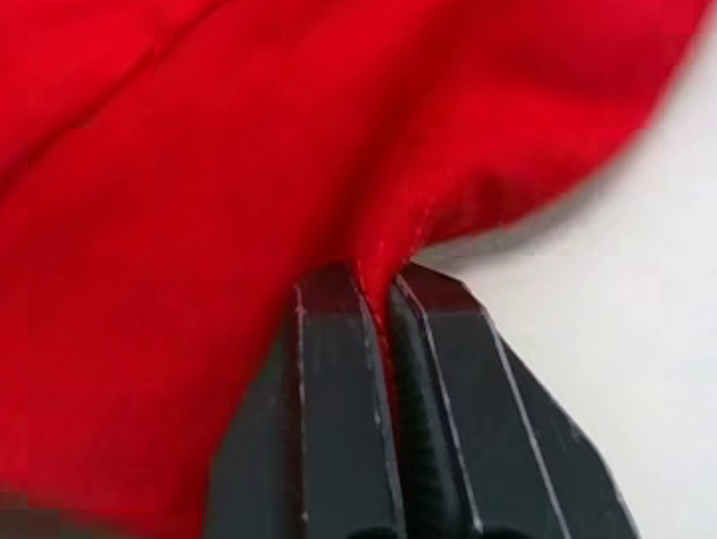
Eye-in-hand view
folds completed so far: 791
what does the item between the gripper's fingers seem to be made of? some kind of fabric
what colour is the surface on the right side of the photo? it's white, or a very pale off-white.
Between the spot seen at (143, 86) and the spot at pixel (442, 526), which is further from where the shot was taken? spot seen at (143, 86)
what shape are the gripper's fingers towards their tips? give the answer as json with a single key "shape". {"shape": "tapered"}
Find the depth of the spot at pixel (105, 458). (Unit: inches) 3.6
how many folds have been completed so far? 791 folds have been completed so far.
